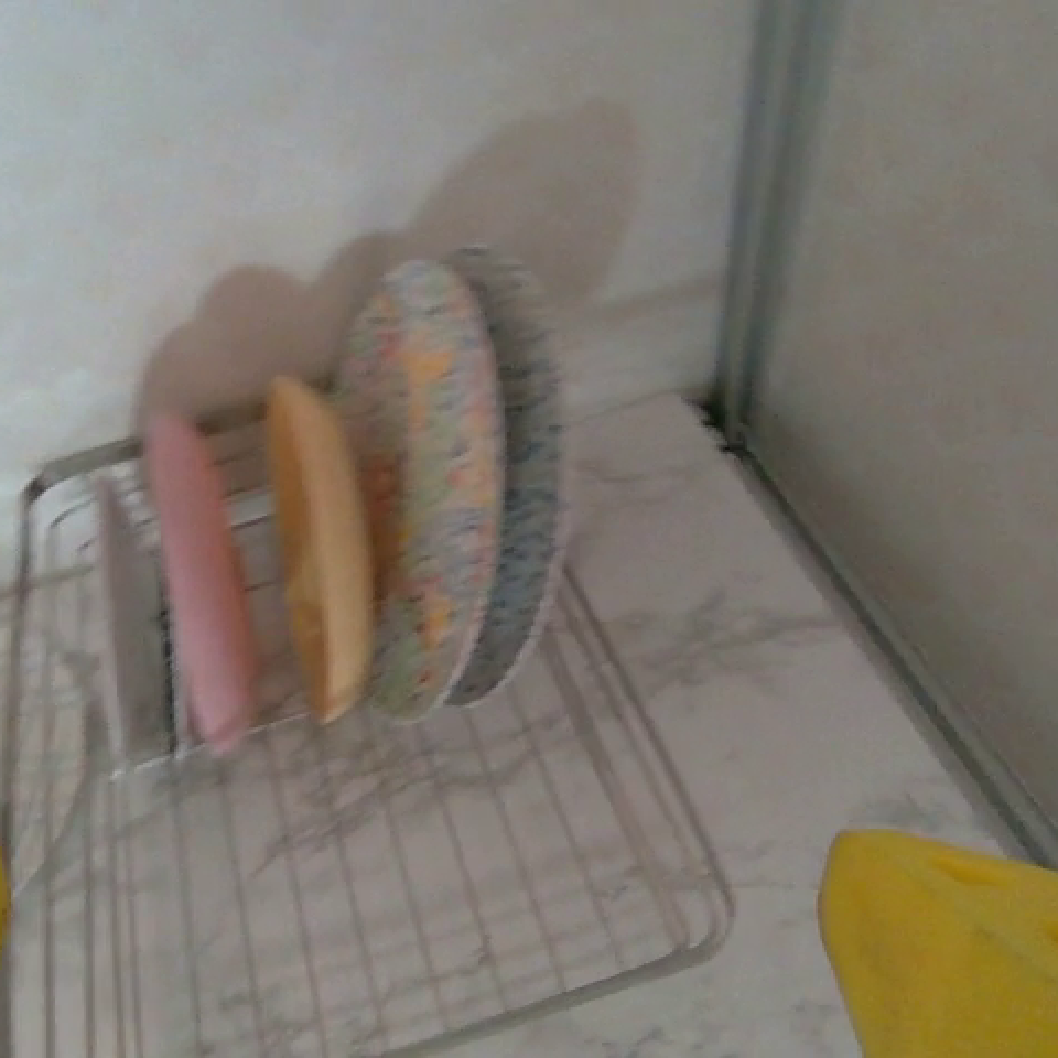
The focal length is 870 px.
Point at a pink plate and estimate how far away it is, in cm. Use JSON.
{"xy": [199, 585], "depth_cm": 40.8}
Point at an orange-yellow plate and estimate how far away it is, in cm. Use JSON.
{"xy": [320, 552], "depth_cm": 41.0}
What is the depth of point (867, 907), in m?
0.085
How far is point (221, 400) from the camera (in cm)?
58.3
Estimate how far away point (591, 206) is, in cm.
54.3
